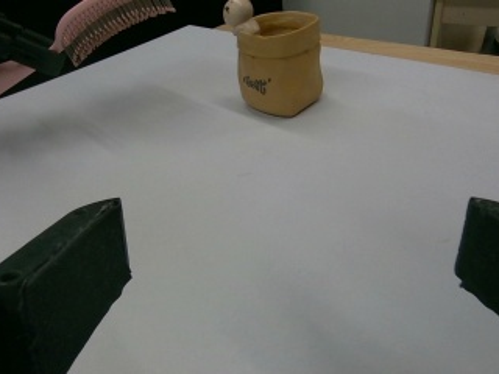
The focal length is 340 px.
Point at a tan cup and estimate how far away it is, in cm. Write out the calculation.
Position in the image: (279, 74)
Opposite edges: (238, 65), (319, 62)
Apparent span = √((319 - 238)² + (65 - 62)²) = 81 px
Actual span ≈ 7.5 cm
Distance from the camera = focal length · actual span / apparent span = 340 · 7.5 / 81 = 31.5 cm
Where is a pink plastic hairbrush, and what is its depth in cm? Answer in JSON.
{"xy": [95, 19], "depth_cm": 31.8}
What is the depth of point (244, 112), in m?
0.347
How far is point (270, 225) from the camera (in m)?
0.223
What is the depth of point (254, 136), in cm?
31.1
